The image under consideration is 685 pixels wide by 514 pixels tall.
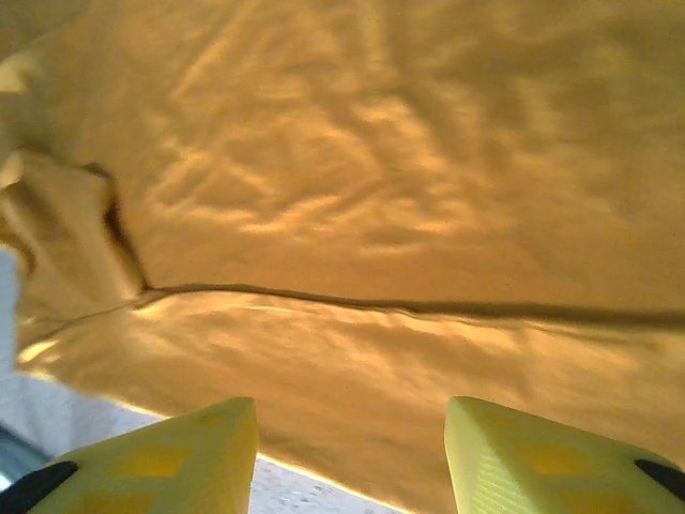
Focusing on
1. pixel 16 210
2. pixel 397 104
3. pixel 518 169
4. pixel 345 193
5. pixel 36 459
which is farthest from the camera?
pixel 36 459

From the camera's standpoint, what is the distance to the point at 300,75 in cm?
22.2

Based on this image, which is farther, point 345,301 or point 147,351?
point 147,351

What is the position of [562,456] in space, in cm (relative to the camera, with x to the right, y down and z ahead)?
(3.7, 3.3, 7.0)

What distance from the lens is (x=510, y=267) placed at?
18.2 cm

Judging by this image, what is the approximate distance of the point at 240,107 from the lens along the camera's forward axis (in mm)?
246

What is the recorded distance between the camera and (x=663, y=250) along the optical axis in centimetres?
15.3

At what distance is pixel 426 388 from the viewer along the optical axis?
0.211 meters

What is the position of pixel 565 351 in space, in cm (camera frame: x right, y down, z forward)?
(9.3, 3.8, 17.5)

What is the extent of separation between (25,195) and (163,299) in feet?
0.652

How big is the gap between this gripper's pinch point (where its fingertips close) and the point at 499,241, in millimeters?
120

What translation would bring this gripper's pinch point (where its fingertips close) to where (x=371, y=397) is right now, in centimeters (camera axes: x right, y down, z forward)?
(1.4, 4.0, 13.6)

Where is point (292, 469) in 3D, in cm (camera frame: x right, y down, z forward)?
(-3.3, 13.3, 26.5)

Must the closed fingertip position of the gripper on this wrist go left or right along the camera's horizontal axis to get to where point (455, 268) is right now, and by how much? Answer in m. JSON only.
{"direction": "right", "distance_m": 0.050}

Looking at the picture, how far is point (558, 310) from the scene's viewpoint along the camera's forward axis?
6.86 inches

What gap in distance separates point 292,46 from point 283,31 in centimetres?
1.1

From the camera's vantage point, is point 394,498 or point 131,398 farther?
point 131,398

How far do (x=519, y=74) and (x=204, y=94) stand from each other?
7.26 inches

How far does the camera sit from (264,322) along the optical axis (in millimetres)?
261

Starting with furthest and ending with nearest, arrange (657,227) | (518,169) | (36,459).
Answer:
(36,459)
(518,169)
(657,227)

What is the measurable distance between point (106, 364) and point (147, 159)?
7.67 inches

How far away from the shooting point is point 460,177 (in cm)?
18.7

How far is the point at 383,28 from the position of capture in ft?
0.640

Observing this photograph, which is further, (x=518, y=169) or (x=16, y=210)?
(x=16, y=210)

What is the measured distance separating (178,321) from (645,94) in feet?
0.978

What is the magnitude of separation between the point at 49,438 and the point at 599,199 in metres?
0.571

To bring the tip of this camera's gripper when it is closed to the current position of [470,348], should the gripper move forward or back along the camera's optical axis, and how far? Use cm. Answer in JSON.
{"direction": "forward", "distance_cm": 10.3}
